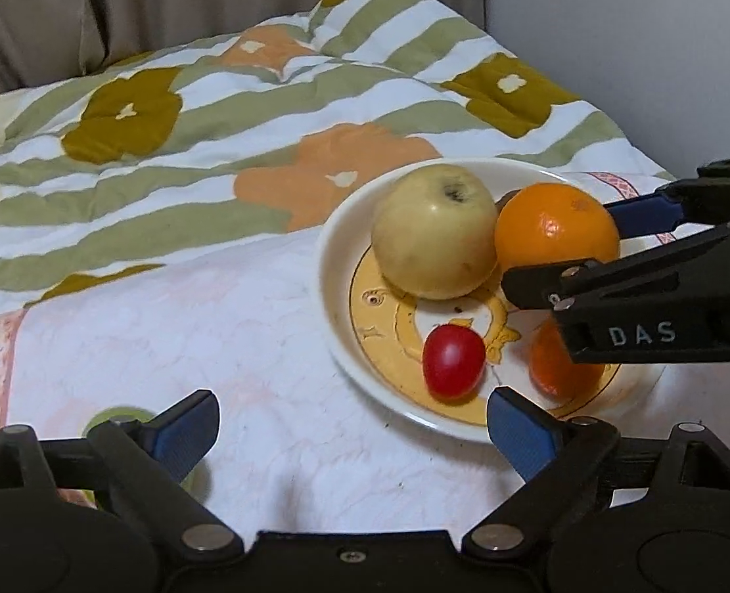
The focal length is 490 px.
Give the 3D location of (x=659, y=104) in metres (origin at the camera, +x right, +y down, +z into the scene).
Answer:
(0.579, -0.370, 0.780)

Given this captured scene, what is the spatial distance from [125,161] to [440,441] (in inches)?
28.74

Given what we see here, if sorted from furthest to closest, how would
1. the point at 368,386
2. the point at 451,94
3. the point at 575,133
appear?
the point at 451,94, the point at 575,133, the point at 368,386

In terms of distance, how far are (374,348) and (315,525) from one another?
0.314 ft

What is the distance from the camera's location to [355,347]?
9.52 inches

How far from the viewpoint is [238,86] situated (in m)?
0.744

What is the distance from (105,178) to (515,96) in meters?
0.688

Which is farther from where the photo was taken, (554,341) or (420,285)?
(420,285)

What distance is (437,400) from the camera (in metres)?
0.231

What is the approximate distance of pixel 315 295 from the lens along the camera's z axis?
0.241m

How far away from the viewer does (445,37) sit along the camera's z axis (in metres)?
0.875

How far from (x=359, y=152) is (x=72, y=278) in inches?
17.03

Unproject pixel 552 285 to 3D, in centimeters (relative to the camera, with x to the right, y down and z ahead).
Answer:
(7.2, -0.4, 17.8)

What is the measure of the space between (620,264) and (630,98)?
0.946 m

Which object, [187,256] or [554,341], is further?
[187,256]

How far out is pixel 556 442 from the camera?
101 millimetres

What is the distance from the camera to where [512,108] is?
29.34 inches

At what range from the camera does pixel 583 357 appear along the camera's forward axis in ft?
0.452

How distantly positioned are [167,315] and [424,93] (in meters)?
0.600

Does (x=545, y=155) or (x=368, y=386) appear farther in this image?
(x=545, y=155)

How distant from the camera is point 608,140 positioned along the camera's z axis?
23.94 inches

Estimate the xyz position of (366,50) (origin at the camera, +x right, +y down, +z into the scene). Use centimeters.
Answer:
(0.6, -51.0, 92.6)

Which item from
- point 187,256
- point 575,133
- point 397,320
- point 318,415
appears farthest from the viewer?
point 575,133
